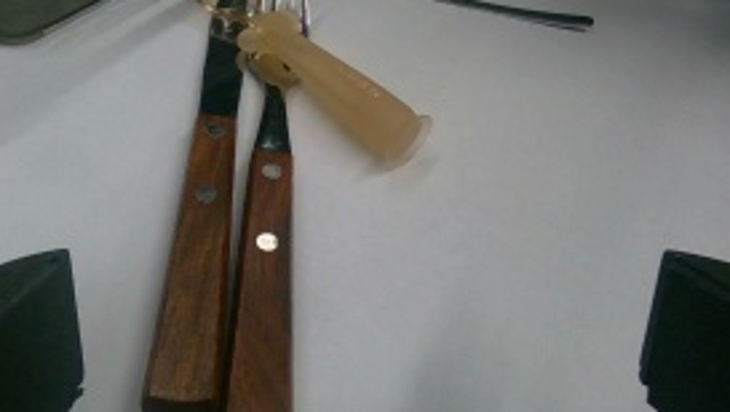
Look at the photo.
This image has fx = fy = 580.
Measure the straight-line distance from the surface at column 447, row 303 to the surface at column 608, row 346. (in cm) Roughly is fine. Roughly 5 cm
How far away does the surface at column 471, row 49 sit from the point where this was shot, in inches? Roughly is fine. Roughly 10 in
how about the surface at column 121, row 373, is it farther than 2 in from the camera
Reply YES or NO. YES
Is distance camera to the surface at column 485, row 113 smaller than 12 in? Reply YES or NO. YES
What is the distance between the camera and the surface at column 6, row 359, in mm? Roughly 61 mm
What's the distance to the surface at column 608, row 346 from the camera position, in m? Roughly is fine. Roughly 0.17 m
